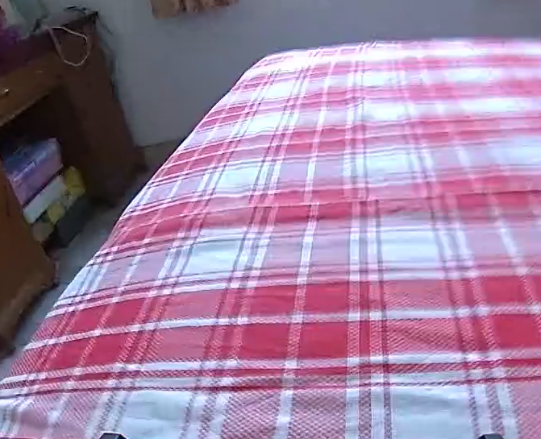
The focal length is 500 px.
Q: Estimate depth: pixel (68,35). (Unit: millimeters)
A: 1681 millimeters.
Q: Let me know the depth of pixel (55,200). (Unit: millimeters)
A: 1674 millimeters.
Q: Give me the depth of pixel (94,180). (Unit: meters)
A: 1.882 meters.
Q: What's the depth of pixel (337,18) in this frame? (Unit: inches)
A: 67.3 inches.
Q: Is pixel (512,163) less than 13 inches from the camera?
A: Nope.
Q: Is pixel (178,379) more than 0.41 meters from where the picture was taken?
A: Nope.
